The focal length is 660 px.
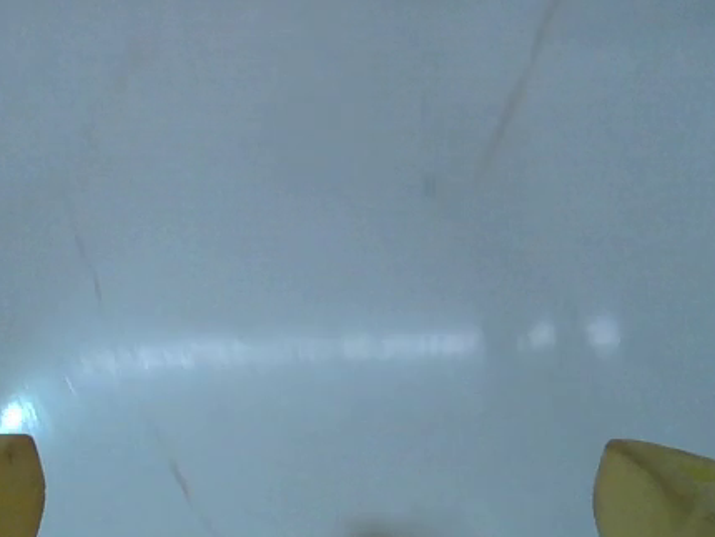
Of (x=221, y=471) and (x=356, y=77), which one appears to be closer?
(x=356, y=77)

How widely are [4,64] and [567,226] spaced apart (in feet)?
0.554

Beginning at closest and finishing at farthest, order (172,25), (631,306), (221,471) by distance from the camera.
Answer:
(172,25), (631,306), (221,471)

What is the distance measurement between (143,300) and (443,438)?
0.105m

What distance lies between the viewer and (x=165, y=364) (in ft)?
0.698

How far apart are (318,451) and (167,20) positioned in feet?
0.468

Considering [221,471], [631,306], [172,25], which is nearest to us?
[172,25]

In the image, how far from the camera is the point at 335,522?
23.1 cm

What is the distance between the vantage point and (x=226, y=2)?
171 millimetres

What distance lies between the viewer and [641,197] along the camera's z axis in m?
0.182

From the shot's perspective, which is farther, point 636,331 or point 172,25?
point 636,331

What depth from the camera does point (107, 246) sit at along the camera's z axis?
199 millimetres

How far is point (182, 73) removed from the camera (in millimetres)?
178

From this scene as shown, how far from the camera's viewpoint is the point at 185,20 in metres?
0.173

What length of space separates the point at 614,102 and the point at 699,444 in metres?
0.110

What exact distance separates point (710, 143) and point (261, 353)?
0.141m

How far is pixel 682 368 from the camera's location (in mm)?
200

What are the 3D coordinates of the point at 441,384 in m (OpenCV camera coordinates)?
(0.026, 0.036, 0.208)

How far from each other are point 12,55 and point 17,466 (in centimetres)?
14.0

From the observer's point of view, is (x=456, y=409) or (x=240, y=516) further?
(x=240, y=516)

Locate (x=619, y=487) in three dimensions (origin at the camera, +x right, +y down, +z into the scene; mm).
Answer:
(35, 30, 92)

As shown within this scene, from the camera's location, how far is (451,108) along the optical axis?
0.177m

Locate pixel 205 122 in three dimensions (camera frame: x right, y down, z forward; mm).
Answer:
(-44, -42, 183)
